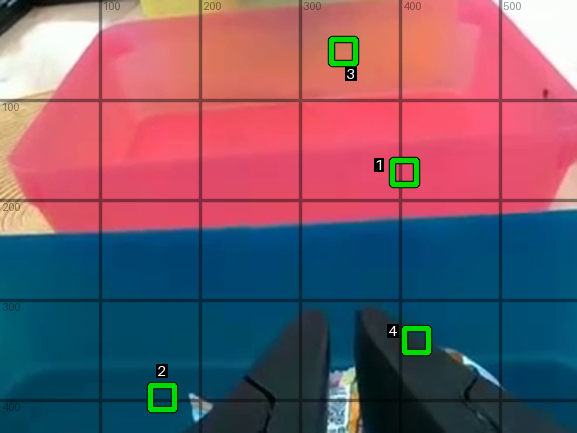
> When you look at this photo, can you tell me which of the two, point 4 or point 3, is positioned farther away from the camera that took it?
Point 3
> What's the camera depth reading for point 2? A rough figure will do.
22 centimeters
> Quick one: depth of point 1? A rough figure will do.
24 centimeters
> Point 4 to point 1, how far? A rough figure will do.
16 centimeters
